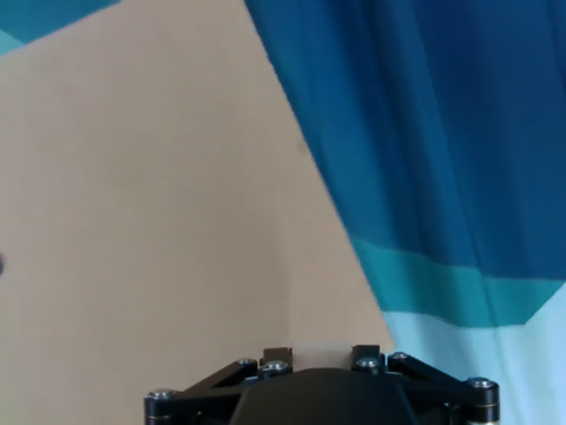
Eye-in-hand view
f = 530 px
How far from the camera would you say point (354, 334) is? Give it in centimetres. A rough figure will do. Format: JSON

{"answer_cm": 35}

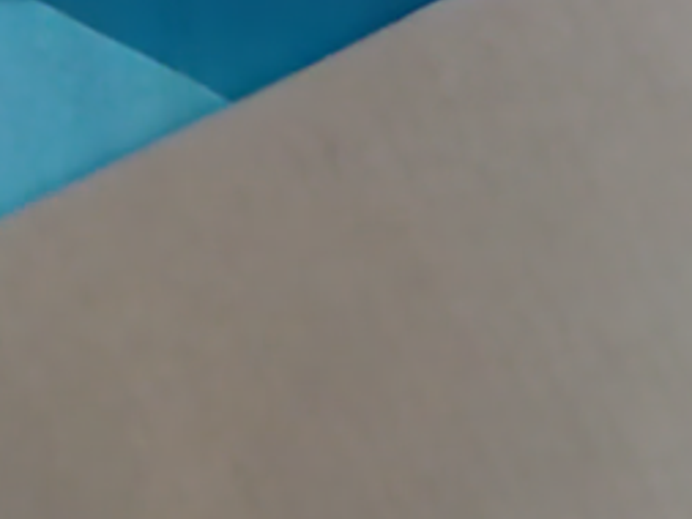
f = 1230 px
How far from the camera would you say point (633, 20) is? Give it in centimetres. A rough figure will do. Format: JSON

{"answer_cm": 33}

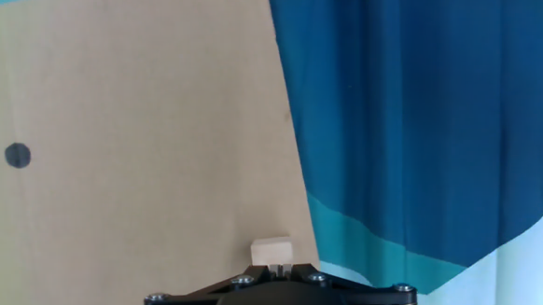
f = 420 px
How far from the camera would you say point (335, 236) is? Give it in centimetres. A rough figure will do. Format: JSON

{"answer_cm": 34}

